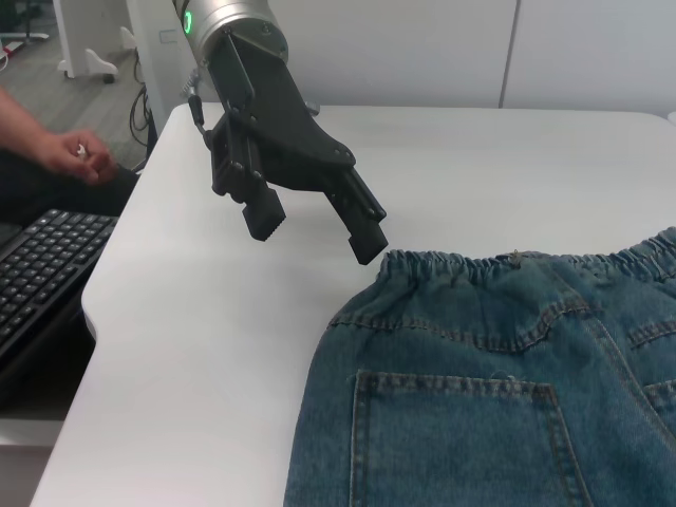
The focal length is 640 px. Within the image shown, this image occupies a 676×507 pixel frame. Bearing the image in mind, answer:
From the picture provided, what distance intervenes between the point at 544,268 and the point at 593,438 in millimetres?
133

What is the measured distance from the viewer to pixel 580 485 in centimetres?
32.1

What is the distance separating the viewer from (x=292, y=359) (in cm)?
40.5

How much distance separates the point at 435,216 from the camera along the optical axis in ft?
1.811

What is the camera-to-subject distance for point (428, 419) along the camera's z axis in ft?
1.158

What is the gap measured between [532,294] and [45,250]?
0.547m

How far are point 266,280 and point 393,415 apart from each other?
0.164 m

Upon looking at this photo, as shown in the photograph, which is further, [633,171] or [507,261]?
[633,171]

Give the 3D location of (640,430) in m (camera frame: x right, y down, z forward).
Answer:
(0.150, 0.089, 0.329)

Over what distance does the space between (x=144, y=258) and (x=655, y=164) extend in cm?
50.0

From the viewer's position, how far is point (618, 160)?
65.7 centimetres

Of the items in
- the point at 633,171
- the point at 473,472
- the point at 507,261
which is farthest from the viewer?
the point at 633,171

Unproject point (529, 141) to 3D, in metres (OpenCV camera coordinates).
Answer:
(0.199, -0.124, 0.695)

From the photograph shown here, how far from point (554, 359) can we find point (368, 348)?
0.111 metres

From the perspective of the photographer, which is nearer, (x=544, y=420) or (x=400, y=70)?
(x=544, y=420)

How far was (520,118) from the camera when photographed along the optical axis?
29.51 inches

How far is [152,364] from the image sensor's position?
1.313ft

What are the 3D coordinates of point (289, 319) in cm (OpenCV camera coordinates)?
(-3.8, 4.4, 43.8)

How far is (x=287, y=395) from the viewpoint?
38.0 centimetres

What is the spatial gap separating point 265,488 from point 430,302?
0.170m

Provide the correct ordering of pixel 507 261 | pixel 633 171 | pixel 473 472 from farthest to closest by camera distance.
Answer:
pixel 633 171 > pixel 507 261 > pixel 473 472

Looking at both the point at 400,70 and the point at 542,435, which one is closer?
the point at 542,435

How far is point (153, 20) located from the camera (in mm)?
1403
